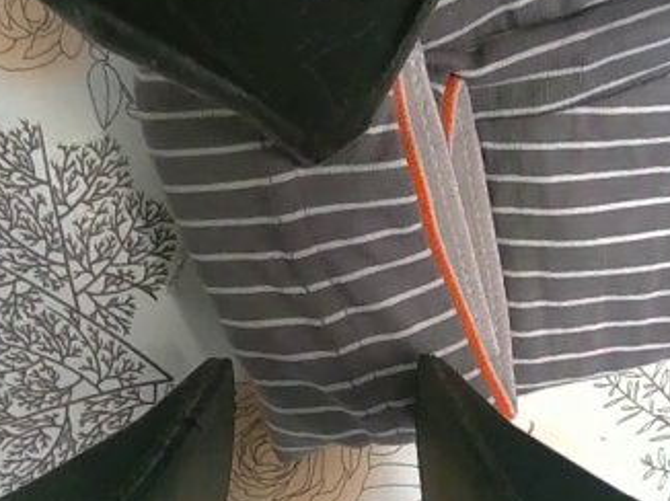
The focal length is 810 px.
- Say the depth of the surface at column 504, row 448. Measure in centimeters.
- roughly 9.8 cm
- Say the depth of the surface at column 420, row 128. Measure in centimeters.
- roughly 14.0 cm
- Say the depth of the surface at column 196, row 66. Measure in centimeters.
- roughly 9.0 cm
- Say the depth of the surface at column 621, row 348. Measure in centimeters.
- roughly 17.8 cm
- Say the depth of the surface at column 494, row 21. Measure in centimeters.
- roughly 15.5 cm
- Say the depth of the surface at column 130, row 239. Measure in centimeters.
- roughly 16.0 cm
